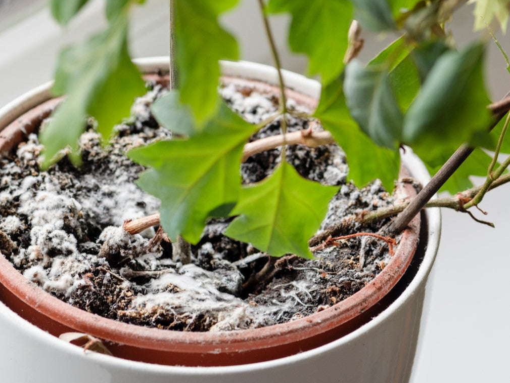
Input: please estimate depth for the woody brown stem at (x=288, y=140)
Report lengths in metres.
Output: 0.288
Input: What is the distance between the camera and the terracotta pot at (x=154, y=337), in metres?
Output: 0.274
